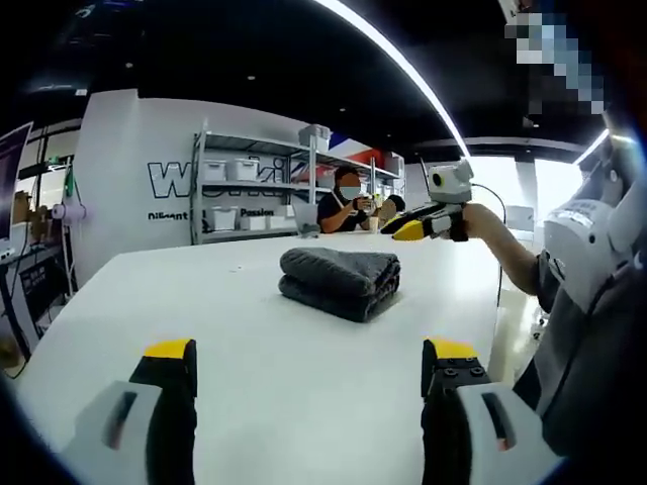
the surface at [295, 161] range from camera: 132.0 inches
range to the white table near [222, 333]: 9.5 inches
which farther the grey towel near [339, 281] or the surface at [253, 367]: the grey towel near [339, 281]
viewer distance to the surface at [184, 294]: 14.0 inches
